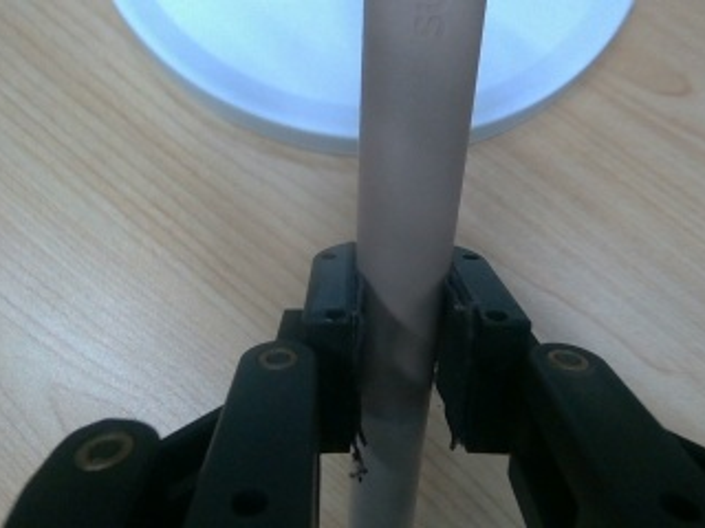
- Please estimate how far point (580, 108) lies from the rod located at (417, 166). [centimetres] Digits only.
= 13.3
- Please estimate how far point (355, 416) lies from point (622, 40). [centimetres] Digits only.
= 18.1
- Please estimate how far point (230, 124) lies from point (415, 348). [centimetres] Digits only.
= 11.3
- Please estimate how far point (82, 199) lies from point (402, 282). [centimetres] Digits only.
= 12.5
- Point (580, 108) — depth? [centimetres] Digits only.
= 17.5
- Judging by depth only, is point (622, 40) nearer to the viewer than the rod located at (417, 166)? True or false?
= false
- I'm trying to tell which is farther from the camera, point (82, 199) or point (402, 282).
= point (82, 199)
